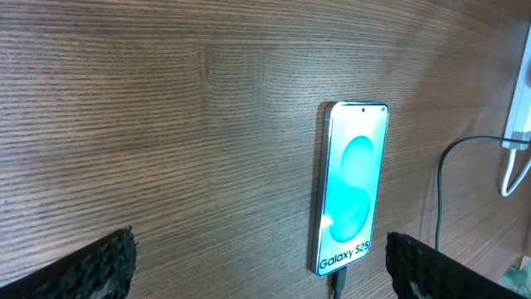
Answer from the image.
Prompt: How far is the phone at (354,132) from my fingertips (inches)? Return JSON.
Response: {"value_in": 5.5}

